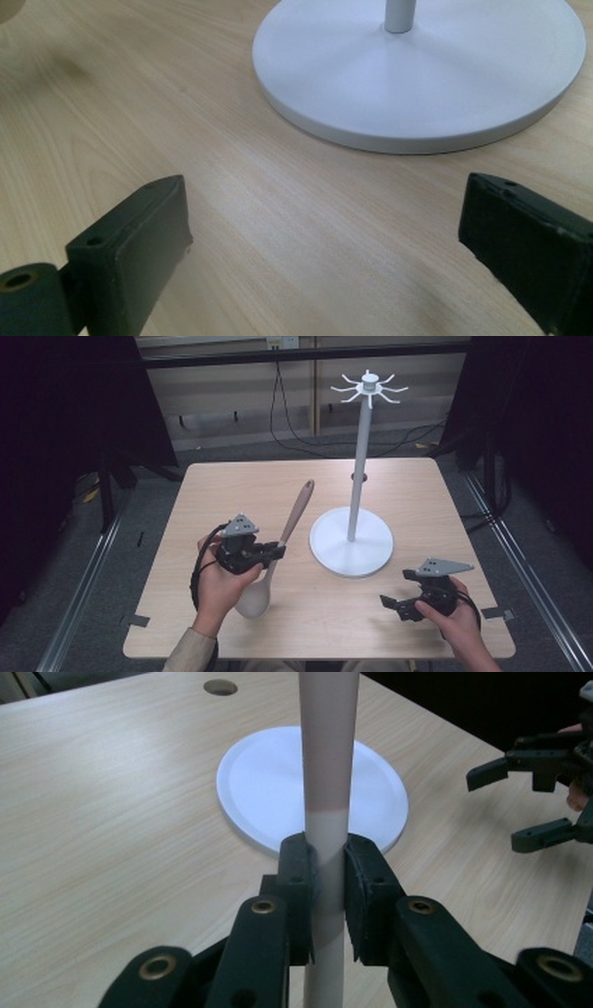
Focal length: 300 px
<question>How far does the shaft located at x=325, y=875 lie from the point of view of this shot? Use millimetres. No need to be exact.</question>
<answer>The shaft located at x=325, y=875 has a depth from the camera of 96 millimetres.</answer>
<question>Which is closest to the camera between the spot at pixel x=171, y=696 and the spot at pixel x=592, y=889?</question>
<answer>Looking at the spot at pixel x=171, y=696 and the spot at pixel x=592, y=889, the camera sits closer to the spot at pixel x=592, y=889.</answer>
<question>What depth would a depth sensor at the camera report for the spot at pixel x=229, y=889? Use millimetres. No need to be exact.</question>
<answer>In this image, the depth of the spot at pixel x=229, y=889 is roughly 243 millimetres.</answer>
